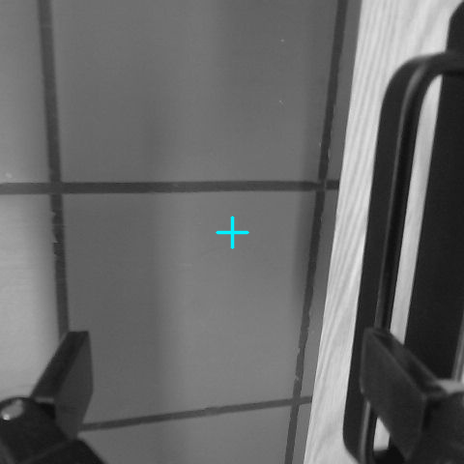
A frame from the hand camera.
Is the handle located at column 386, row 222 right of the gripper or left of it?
right
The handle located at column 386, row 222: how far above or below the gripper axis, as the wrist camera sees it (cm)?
up: 4.0 cm
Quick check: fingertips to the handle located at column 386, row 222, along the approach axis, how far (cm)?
1.0 cm
